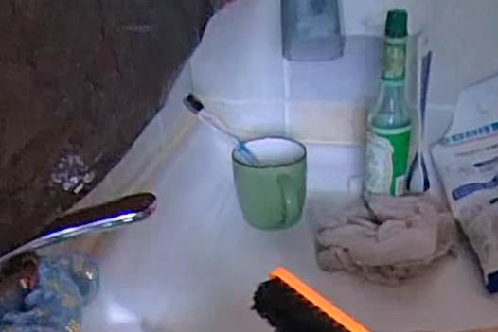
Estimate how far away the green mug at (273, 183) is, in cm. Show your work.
Edges: (268, 136), (268, 230)
True size ~ 11.3 cm
Size in the image = 230 - 136 = 94 px
Focal length ~ 620 px
Depth = focal length * true size / size in the image = 620 * 11.3 / 94 = 74.5 cm
